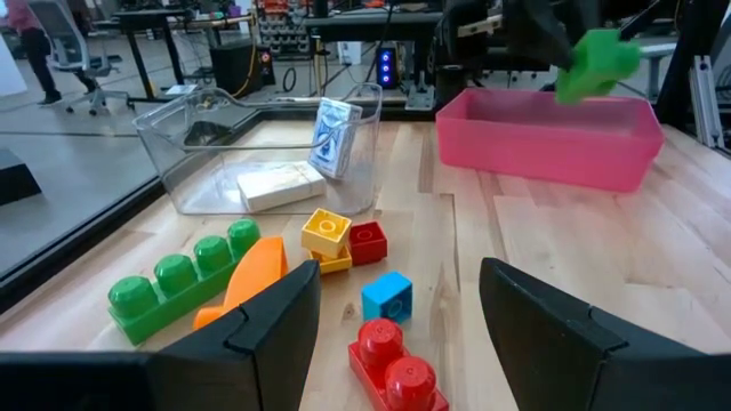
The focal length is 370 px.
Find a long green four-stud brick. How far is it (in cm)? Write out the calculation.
Pixel: (177, 280)
Edge pixels: (175, 256), (204, 301)
Size in pixels = sqrt((204 - 175)^2 + (301 - 256)^2) = 54 px
Real size: about 4.2 cm
Depth = focal length * real size / size in pixels = 370 * 4.2 / 54 = 28.8 cm
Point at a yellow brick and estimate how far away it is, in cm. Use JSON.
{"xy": [326, 233], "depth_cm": 29.8}
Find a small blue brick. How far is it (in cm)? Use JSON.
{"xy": [388, 293], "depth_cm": 24.8}
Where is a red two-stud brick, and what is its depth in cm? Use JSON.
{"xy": [388, 360], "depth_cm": 20.8}
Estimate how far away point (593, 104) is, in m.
0.548
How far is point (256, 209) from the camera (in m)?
0.408
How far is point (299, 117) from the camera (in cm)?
70.9
